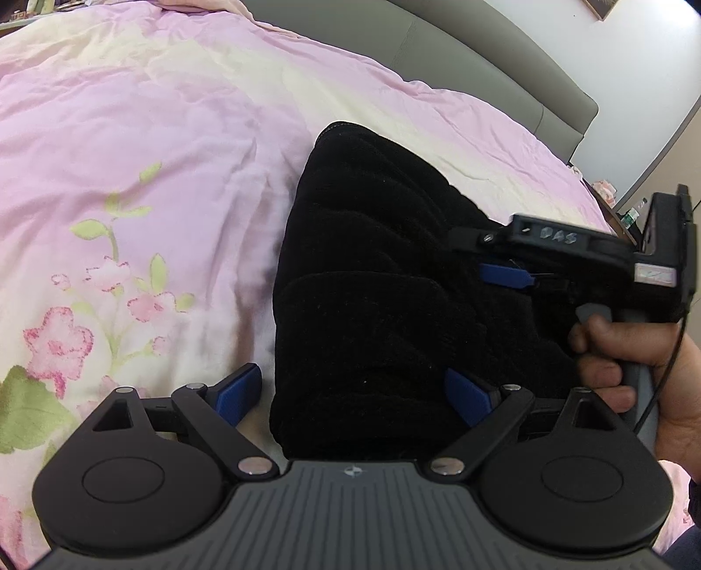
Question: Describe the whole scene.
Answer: A bulky black fabric item stands on a bed with a pink and cream floral cover, and a grey padded headboard is behind it. Dark gripper jaws with blue pads are at the bottom of the view. On the right, a hand holds another dark device with blue on it against the black item.

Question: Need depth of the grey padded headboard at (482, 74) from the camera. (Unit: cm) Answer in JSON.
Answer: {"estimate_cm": 92.7}

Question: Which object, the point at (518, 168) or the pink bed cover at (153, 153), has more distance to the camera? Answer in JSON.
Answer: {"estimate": "point at (518, 168)"}

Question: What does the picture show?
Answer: It shows a soft black fabric item on a floral bed, with a gripper in front of it and a hand-held device at its right.

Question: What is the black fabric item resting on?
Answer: It is resting on the bed with the floral cover.

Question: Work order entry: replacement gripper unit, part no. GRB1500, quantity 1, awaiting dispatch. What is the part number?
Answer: GRB1500

